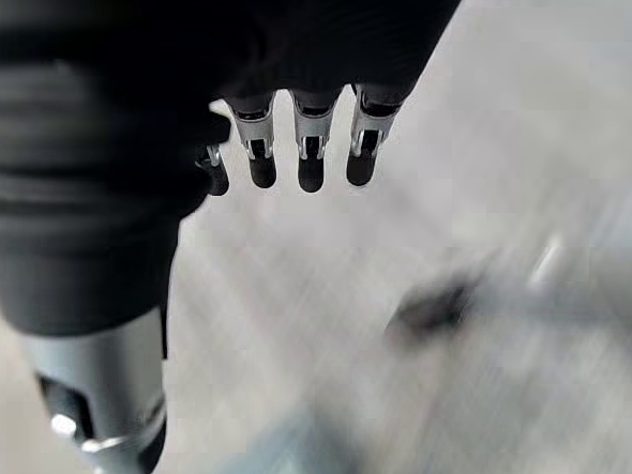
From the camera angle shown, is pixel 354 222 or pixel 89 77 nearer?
pixel 89 77

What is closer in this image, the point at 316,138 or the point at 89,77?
the point at 89,77

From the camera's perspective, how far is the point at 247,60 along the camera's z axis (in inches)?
2.42

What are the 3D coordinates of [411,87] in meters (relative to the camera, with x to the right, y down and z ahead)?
(0.033, -0.051, 0.120)

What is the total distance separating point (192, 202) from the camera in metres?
0.058

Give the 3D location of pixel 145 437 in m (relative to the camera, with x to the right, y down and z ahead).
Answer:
(-0.035, 0.041, 0.067)

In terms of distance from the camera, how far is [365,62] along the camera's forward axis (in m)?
0.091

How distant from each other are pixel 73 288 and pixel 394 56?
90 millimetres

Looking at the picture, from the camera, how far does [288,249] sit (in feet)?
1.904

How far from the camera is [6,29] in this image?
0.118 feet

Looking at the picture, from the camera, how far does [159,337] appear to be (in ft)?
0.215

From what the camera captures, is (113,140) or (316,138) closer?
(113,140)

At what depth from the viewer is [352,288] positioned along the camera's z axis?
0.547 m

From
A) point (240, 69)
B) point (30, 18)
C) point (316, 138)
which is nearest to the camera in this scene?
point (30, 18)

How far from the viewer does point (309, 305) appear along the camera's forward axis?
1.800ft

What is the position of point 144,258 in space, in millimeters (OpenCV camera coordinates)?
(-28, 3, 53)

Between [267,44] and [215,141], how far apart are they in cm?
2.1

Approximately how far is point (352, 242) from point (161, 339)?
0.508 m

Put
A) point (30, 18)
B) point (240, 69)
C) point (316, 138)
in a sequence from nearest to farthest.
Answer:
point (30, 18) → point (240, 69) → point (316, 138)

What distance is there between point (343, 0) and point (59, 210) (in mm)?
65

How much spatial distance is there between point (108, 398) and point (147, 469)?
0.028m

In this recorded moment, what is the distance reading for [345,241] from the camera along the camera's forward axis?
56.9cm

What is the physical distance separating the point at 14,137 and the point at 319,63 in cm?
6.4
